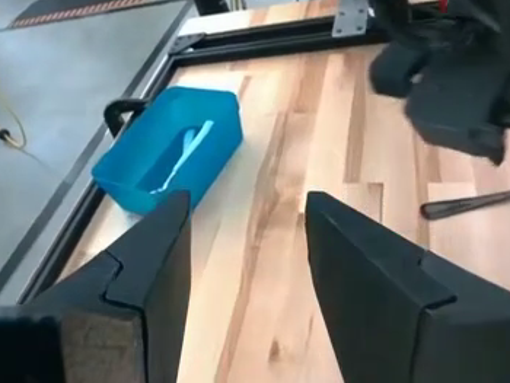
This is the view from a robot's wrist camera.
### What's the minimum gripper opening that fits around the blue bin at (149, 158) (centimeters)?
19.8 centimeters

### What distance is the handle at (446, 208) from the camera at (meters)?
0.461 meters

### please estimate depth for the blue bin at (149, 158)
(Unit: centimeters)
66.0 centimeters

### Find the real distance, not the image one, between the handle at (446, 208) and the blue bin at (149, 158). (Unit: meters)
0.375 meters

